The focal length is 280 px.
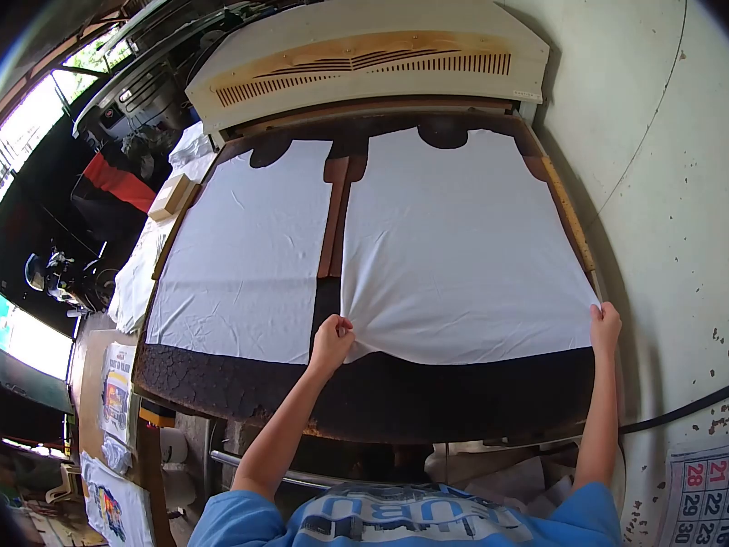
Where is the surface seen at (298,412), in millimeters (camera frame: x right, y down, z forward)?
(-98, 201, 364)

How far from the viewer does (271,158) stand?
2.926 ft

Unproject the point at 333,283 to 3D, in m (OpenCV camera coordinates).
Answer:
(-0.065, 0.022, 0.596)

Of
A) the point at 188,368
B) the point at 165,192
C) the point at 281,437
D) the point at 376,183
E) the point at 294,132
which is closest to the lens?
the point at 281,437

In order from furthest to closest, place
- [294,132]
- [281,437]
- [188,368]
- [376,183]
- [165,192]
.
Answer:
[165,192] > [294,132] > [376,183] > [188,368] > [281,437]

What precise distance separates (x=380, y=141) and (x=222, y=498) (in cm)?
94.0

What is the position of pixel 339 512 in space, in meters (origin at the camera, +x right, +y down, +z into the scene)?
(-0.031, 0.255, 0.219)

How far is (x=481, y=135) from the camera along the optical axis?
2.596ft

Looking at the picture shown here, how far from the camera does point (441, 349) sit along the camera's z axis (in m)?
0.487

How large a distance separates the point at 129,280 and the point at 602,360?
5.516ft

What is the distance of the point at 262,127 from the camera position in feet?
3.590

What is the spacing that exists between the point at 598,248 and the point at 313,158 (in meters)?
0.928

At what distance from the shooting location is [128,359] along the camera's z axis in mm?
797

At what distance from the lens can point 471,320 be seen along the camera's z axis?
1.666ft

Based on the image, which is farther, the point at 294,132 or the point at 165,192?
the point at 165,192

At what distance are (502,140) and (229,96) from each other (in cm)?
105.1

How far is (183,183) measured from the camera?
1350 mm

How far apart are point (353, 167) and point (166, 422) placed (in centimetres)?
95.8

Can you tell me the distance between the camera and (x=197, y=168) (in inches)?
56.90

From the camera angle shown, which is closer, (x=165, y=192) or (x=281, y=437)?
(x=281, y=437)

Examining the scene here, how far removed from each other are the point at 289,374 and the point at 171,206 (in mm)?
1357

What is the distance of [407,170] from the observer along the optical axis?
0.747 m

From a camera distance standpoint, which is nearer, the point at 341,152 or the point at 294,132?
the point at 341,152
